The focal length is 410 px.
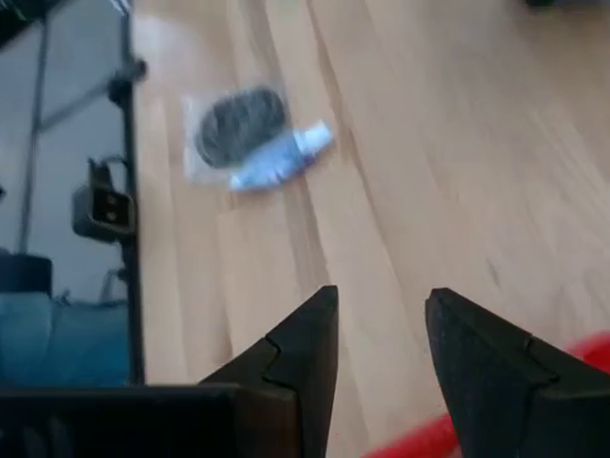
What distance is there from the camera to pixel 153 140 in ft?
1.453

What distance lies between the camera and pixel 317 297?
0.321 feet

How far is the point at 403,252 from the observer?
27.5cm

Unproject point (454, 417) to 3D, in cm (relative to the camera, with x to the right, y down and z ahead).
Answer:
(3.2, 4.0, 8.4)

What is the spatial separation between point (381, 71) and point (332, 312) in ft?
0.932

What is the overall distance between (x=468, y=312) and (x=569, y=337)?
0.580 feet

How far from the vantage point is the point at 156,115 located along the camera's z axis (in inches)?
17.87

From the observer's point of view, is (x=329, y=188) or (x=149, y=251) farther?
(x=149, y=251)

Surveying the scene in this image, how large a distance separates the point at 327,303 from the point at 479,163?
21.5 centimetres

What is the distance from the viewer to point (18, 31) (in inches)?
26.61

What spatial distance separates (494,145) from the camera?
10.41 inches

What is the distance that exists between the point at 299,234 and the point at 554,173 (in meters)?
0.181

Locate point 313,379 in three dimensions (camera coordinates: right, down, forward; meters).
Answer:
(0.001, 0.024, 0.067)

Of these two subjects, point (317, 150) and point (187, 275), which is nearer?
point (317, 150)

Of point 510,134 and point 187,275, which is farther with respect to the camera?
point 187,275

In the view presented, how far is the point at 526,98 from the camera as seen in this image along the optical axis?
26.3 cm

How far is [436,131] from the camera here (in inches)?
11.34
